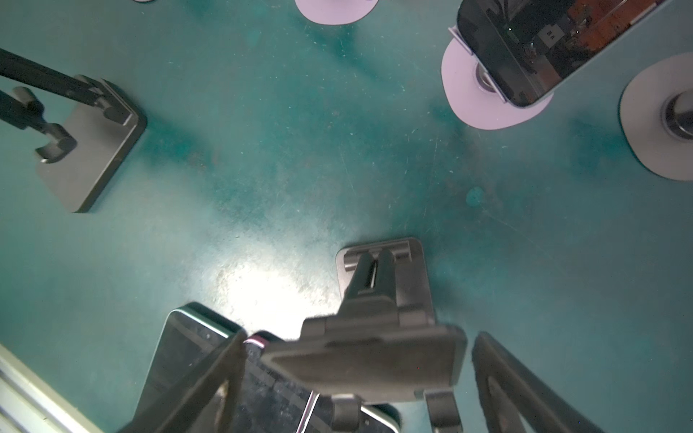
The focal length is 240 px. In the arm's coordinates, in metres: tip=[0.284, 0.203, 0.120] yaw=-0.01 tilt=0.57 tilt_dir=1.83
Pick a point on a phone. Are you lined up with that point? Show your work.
Phone: at (532, 41)
Spot straight below the gripper: (356, 347)
Error right in the image: about 0.085 m
Error up in the image: about 0.132 m
Image right, in the arm's axes = (cos(yaw), sin(yaw)) = (cos(-0.01), sin(-0.01)) = (1.000, -0.010)
Image up, in the arm's axes = (-sin(yaw), cos(yaw)) = (0.010, 1.000)
Move = error right * image right + error up * image up = 0.085 * (1.000, -0.010) + 0.132 * (0.010, 1.000) = (0.086, 0.131) m
New position = tip + move = (0.284, 0.203) + (0.086, 0.131) = (0.370, 0.334) m
Distance to move = sqrt(0.086^2 + 0.131^2) = 0.157 m
Lined up (within 0.02 m)? 0.157 >= 0.02, so no
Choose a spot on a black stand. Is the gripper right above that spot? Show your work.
Black stand: at (83, 155)
Spot straight below the gripper: (356, 347)
Error right in the image: about -0.289 m
Error up in the image: about 0.111 m
Image right, in the arm's axes = (cos(yaw), sin(yaw)) = (cos(-0.01), sin(-0.01)) = (1.000, -0.010)
Image up, in the arm's axes = (-sin(yaw), cos(yaw)) = (0.010, 1.000)
Move = error right * image right + error up * image up = -0.289 * (1.000, -0.010) + 0.111 * (0.010, 1.000) = (-0.288, 0.114) m
New position = tip + move = (0.284, 0.203) + (-0.288, 0.114) = (-0.004, 0.317) m
Distance to move = sqrt((-0.288)^2 + 0.114^2) = 0.310 m
Lined up (within 0.02 m)? 0.310 >= 0.02, so no
